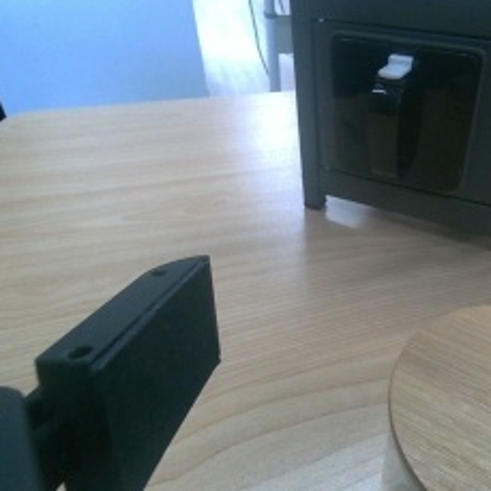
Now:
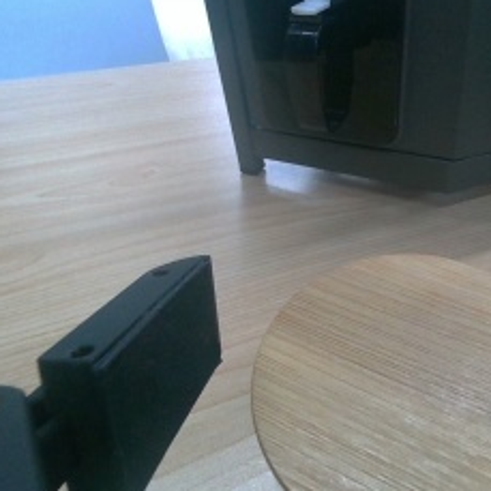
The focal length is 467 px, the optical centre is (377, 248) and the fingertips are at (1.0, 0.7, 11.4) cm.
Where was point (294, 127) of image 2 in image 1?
[365, 171]
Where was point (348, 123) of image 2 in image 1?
[414, 170]
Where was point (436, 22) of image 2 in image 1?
out of view
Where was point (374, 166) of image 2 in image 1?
[435, 210]
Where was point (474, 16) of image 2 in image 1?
out of view
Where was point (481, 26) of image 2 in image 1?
out of view
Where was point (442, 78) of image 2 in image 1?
out of view
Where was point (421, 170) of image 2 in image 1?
[478, 217]
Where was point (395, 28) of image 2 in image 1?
[469, 93]
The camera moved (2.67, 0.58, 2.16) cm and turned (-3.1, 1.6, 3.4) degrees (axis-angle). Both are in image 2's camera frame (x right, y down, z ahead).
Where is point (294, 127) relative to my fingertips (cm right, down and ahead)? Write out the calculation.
Match in image 1: (365, 171)
Lens distortion: small
With the camera's turn undone = (365, 171) rotated by (3.1, -1.6, -3.4) degrees = (346, 146)
Disparity in x = 346 - 294 = 52 px
Pixels from centre = 346 - 377 = -31 px
Depth = (focal length × move right - pixels from centre × move ahead) / disparity = (467 × 2.67 - (-31) × 2.16) / 52 = (1246.89 - (-66.96)) / 52 = 1313.85 / 52 = 25.3 cm
Right of the camera = (x - centre x) × depth / focal length = (294 - 377) × 25.3 / 467 = -4.5 cm
Down from the camera = (y - centre y) × depth / focal length = (127 - 248) × 25.3 / 467 = -6.6 cm
From the fingertips = (right, down, depth) - fingertips = (-4.5, -6.6, 25.3) - (1.0, 0.7, 11.4) = (-5.5, -7.3, 13.9) cm
If I closed now, would that point be between the fingertips? no
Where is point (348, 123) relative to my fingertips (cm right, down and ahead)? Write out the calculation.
Match in image 1: (414, 170)
Lens distortion: small
With the camera's turn undone = (414, 170) rotated by (3.1, -1.6, -3.4) degrees = (396, 142)
Disparity in x = 396 - 348 = 48 px
Pixels from centre = 396 - 377 = 19 px
Depth = (focal length × move right - pixels from centre × move ahead) / disparity = (467 × 2.67 - 19 × 2.16) / 48 = (1246.89 - 41.04) / 48 = 1205.85 / 48 = 25.1 cm
Right of the camera = (x - centre x) × depth / focal length = (348 - 377) × 25.1 / 467 = -1.6 cm
Down from the camera = (y - centre y) × depth / focal length = (123 - 248) × 25.1 / 467 = -6.7 cm
From the fingertips = (right, down, depth) - fingertips = (-1.6, -6.7, 25.1) - (1.0, 0.7, 11.4) = (-2.6, -7.4, 13.7) cm
If I closed now, would that point be between the fingertips? no
